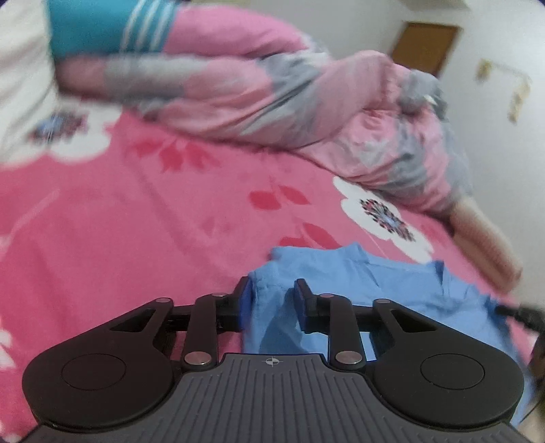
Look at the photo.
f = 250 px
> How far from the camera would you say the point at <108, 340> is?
roughly 6.0 centimetres
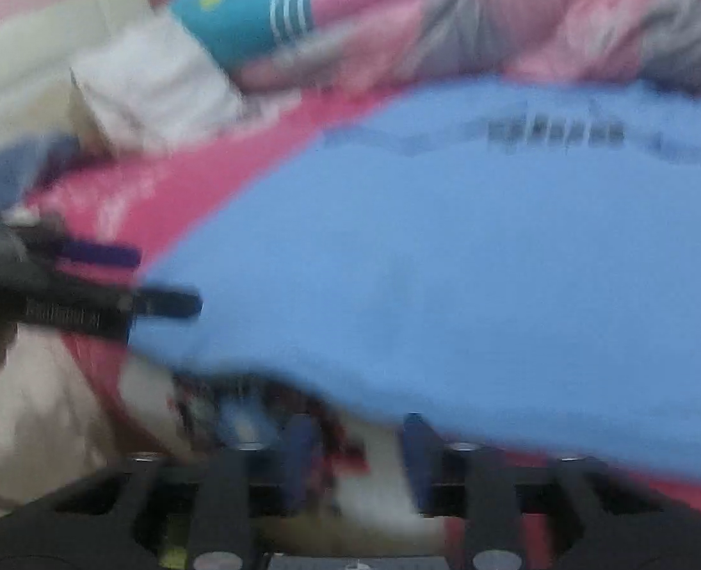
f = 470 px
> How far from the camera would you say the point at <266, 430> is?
roughly 24.3 centimetres
